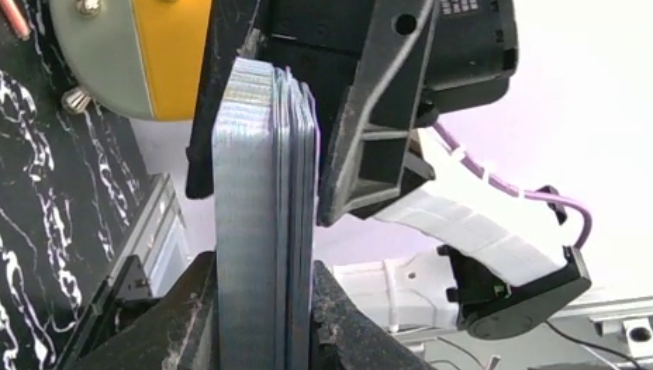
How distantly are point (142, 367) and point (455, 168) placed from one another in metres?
0.367

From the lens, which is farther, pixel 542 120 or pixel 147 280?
pixel 542 120

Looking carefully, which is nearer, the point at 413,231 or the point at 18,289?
the point at 18,289

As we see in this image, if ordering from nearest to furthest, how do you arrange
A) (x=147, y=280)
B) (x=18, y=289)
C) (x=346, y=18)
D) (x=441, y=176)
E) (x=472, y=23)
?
1. (x=346, y=18)
2. (x=472, y=23)
3. (x=441, y=176)
4. (x=18, y=289)
5. (x=147, y=280)

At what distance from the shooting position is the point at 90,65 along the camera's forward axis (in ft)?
1.777

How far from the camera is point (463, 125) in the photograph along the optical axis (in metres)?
0.798

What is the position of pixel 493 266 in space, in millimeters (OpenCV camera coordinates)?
(132, 66, 500)

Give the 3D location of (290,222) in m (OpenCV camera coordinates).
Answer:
(-0.007, 0.007, 0.115)

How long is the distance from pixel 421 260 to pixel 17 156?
362mm

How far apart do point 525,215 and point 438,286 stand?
0.111m

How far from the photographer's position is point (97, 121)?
2.122ft

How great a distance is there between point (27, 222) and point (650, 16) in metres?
0.713

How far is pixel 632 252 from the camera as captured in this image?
2.875 ft

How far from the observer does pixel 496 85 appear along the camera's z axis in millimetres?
348

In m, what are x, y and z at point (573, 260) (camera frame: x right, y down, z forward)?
(0.193, 0.060, 0.495)

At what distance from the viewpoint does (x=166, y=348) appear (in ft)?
0.293

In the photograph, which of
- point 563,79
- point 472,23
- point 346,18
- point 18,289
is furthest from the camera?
point 563,79

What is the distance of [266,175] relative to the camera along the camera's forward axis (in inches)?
4.38

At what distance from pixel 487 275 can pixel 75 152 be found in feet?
1.326

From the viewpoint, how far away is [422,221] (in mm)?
441

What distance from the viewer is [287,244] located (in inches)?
4.60

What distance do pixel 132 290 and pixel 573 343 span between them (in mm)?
592
